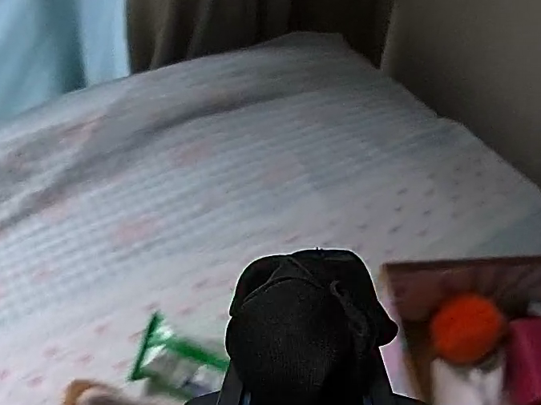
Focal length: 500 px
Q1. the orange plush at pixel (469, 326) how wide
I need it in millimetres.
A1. ~81 millimetres.

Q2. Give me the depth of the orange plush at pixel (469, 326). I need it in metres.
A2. ~0.487 metres.

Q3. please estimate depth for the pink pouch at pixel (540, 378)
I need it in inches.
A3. ~18.5 inches.

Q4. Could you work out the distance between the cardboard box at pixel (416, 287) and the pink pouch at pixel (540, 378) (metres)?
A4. ~0.168 metres.

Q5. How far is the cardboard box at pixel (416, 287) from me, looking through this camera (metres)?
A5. ~0.502 metres.

